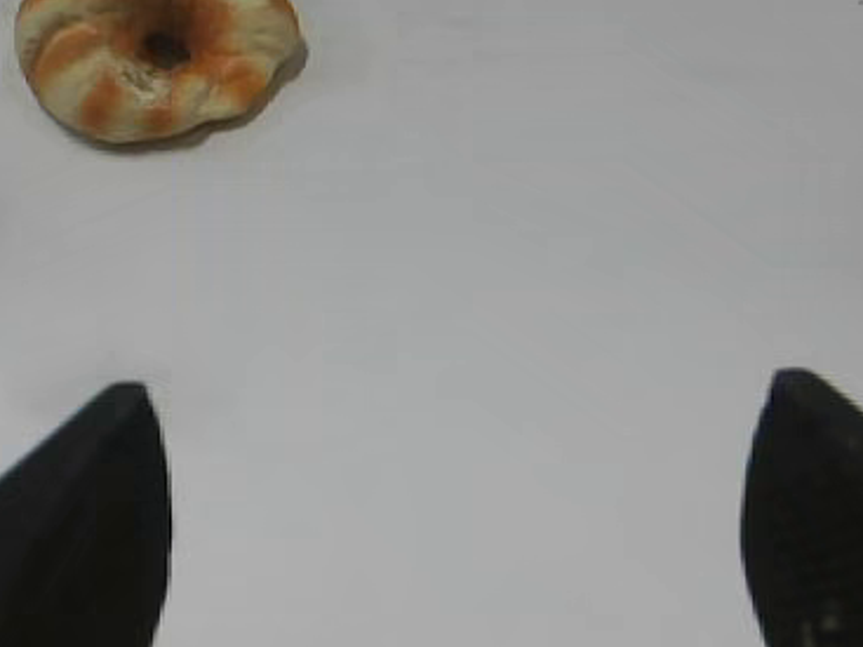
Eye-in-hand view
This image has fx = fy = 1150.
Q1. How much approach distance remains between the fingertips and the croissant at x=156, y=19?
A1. 31.7 centimeters

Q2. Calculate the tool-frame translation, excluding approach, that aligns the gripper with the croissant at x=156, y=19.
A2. Left by 10.7 centimeters, down by 3.0 centimeters

